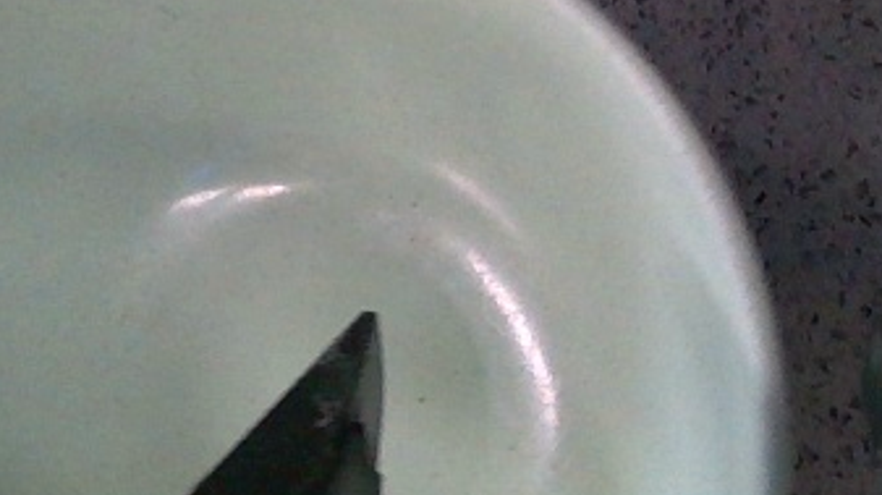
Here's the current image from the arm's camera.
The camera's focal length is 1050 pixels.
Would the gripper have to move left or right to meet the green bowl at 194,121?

Left, no doubt.

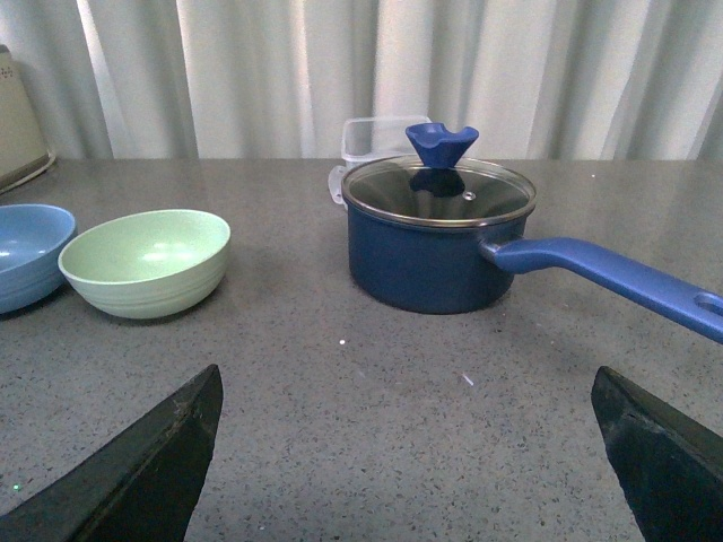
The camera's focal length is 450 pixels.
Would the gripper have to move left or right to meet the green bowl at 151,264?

Left, no doubt.

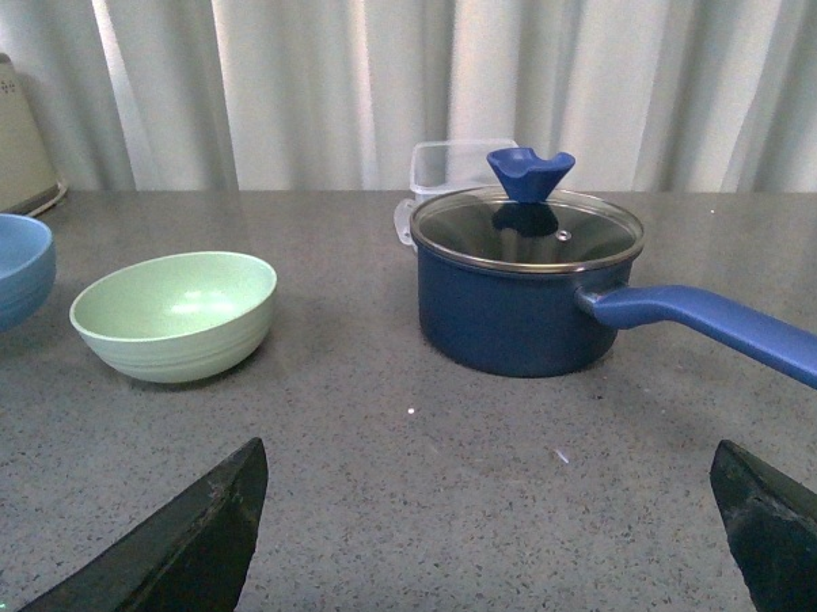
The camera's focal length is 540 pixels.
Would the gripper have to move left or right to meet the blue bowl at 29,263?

Left, no doubt.

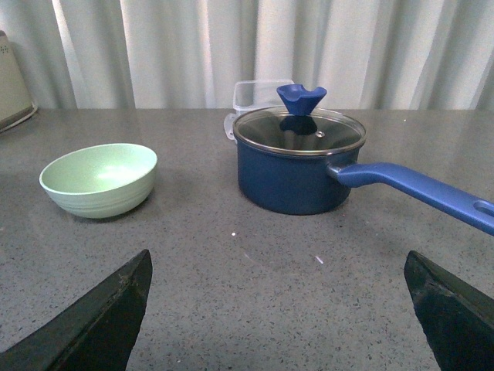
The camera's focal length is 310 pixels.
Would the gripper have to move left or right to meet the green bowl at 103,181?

Left, no doubt.

